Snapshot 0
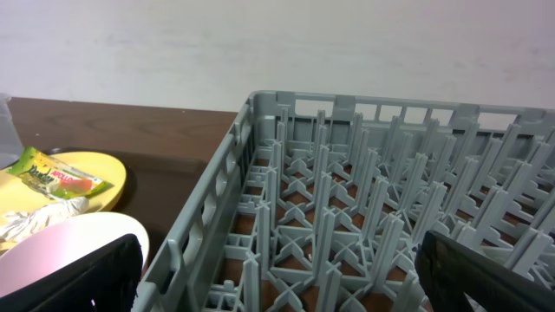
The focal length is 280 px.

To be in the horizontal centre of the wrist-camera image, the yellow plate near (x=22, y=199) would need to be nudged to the right.
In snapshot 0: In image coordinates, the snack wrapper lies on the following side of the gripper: left.
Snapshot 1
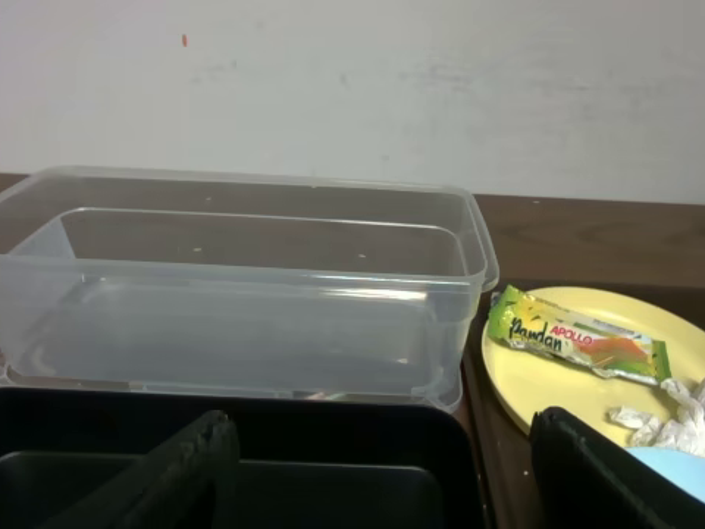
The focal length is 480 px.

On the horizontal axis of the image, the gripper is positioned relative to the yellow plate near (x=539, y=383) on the left.
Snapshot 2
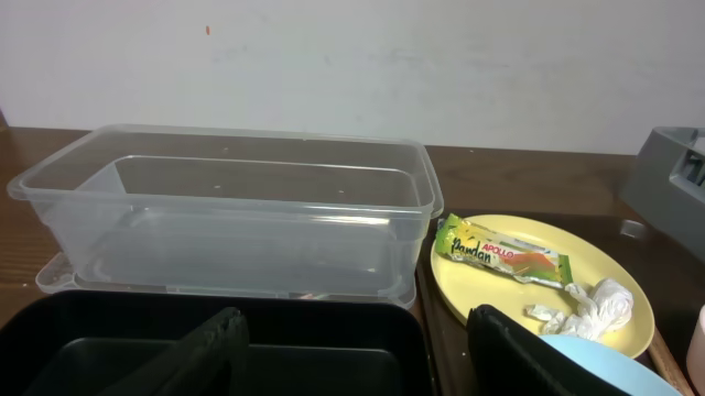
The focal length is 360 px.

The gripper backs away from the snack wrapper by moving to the left.
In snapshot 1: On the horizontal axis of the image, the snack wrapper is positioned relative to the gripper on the right.
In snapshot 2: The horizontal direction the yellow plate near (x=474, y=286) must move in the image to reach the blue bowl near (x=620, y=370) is right.
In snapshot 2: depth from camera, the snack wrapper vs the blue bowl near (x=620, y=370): farther
